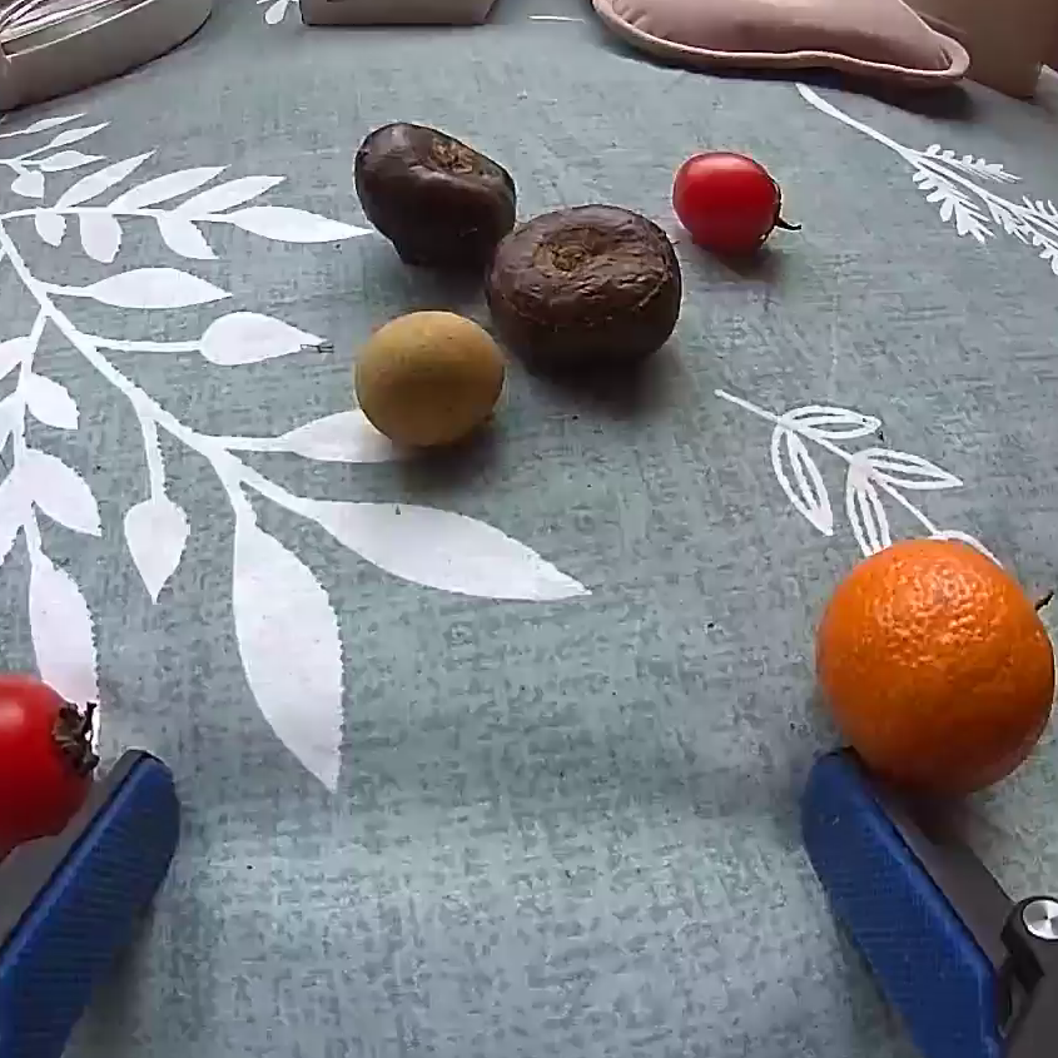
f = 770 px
The small tan fruit near (x=432, y=369) needs to end up where the orange near (x=933, y=647) is; how far left/right, up/down and forward/back should it go by the camera's axes? (in centimetres) Round it.
7 centimeters right; 4 centimeters down; 5 centimeters back
As seen in the frame, should the small tan fruit near (x=432, y=369) be carried up or down to reach the cherry tomato near (x=1, y=760)?
down
Would the small tan fruit near (x=432, y=369) be too wide for fingers opened to 7 centimeters? Return a boolean.
false
In terms of the image's left and right, which way does the cherry tomato near (x=1, y=760) go to reach the small tan fruit near (x=432, y=369)?
right
Depth relative to the camera, the cherry tomato near (x=1, y=760) vs the small tan fruit near (x=432, y=369): closer or farther?
closer
